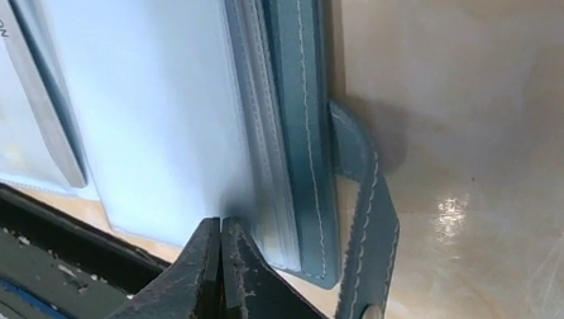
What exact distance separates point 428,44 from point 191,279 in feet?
0.192

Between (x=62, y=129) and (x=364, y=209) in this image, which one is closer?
(x=364, y=209)

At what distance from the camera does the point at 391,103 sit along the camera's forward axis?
109 mm

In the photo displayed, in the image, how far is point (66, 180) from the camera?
17.7 centimetres

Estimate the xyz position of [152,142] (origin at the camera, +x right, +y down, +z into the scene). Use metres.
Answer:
(-0.033, -0.004, 0.138)

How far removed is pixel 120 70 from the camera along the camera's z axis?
12.6 cm

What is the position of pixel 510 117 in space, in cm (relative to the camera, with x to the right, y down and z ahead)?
(4.0, -0.7, 9.9)

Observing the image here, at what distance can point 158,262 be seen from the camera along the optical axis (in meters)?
0.228

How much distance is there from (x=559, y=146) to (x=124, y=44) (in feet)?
0.293

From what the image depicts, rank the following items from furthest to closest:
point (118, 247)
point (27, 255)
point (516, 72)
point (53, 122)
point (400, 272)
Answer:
point (27, 255) → point (118, 247) → point (53, 122) → point (400, 272) → point (516, 72)

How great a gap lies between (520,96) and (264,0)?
0.048 meters

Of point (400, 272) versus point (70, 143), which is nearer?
point (400, 272)

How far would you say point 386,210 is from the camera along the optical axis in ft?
0.393

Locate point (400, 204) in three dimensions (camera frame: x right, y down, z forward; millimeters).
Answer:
(26, 10, 125)

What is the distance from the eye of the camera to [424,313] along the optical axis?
14.4 cm

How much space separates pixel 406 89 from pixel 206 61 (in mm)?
41

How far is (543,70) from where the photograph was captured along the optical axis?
9.1 centimetres

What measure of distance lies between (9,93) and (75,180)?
3.5 centimetres

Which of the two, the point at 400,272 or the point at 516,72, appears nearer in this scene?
the point at 516,72

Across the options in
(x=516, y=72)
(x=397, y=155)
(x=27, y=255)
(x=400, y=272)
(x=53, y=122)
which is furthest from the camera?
(x=27, y=255)

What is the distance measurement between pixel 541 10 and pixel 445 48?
1.6 centimetres

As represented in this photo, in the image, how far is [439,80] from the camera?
0.101 meters

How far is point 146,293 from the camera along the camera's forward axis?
0.090m
